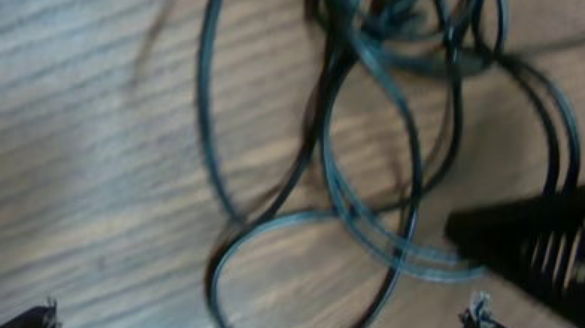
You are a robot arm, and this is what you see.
The spot at (54, 69) — depth in inches? approx. 7.0 inches
Which is closer to where the photo was taken from, the spot at (430, 254) or the spot at (172, 29)? the spot at (172, 29)
What's the distance from my viewpoint to the spot at (224, 109) in inches? approx. 8.4 inches
What's the depth of the spot at (69, 185) in this frame in inches? approx. 7.2 inches
Range to the spot at (226, 199) in inches? approx. 8.5 inches
How much distance separates the camera from the spot at (130, 185) in inches? approx. 7.7 inches
